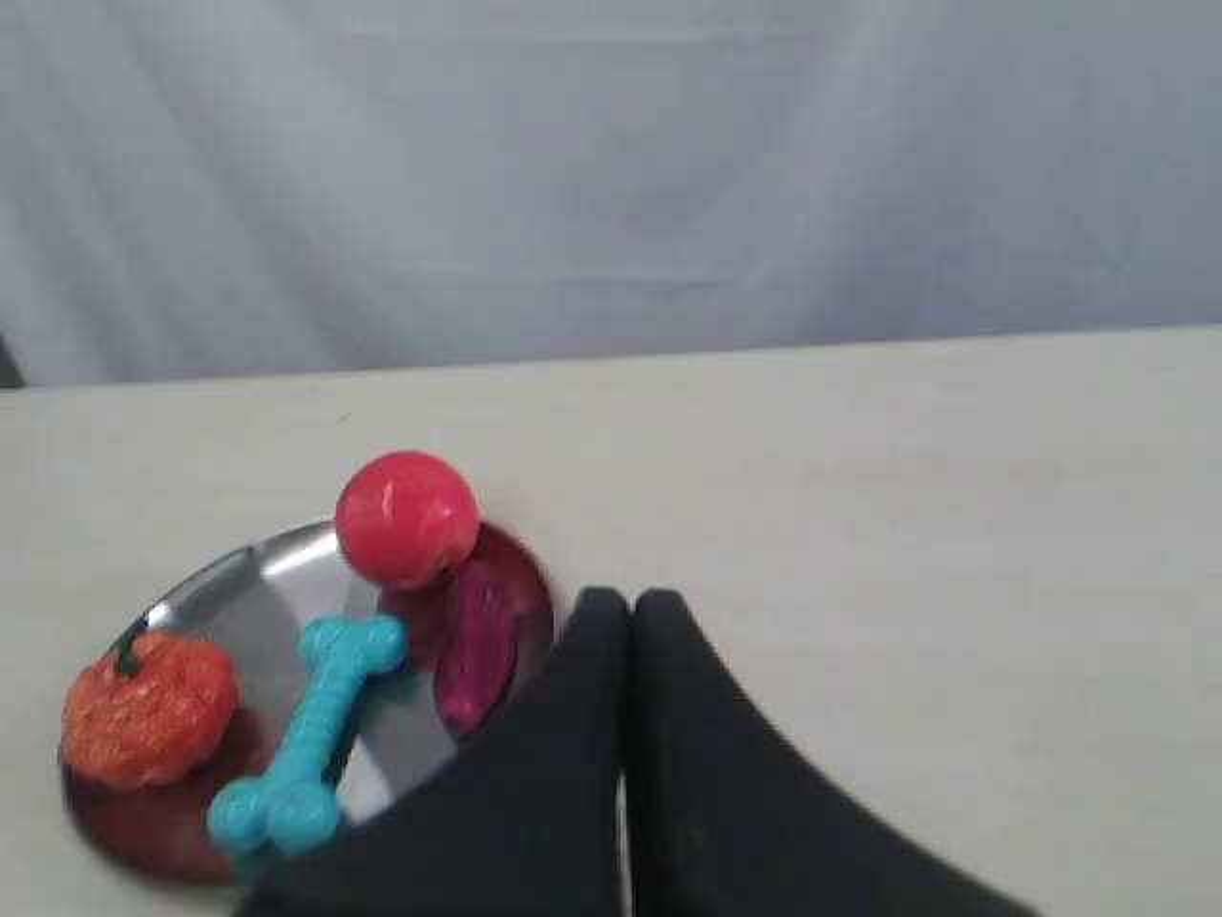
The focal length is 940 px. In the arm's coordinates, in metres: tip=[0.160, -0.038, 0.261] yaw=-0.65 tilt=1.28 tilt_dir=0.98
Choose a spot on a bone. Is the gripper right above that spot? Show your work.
Bone: pixel (312, 730)
Going straight down, the gripper lands: below the image
Offset right in the image: about -0.195 m
Offset up in the image: about 0.197 m
Image right, in the arm's axes = (cos(yaw), sin(yaw)) = (cos(-0.65), sin(-0.65)) = (0.796, -0.605)
Image up, in the arm's axes = (-sin(yaw), cos(yaw)) = (0.605, 0.796)
Move = offset right * image right + offset up * image up = -0.195 * (0.796, -0.605) + 0.197 * (0.605, 0.796) = (-0.036, 0.275) m
Goal = tip + move = (0.160, -0.038) + (-0.036, 0.275) = (0.124, 0.237) m
Length of the move = sqrt((-0.036)^2 + 0.275^2) = 0.277 m
Lined up (within 0.02 m)? 0.277 >= 0.02, so no
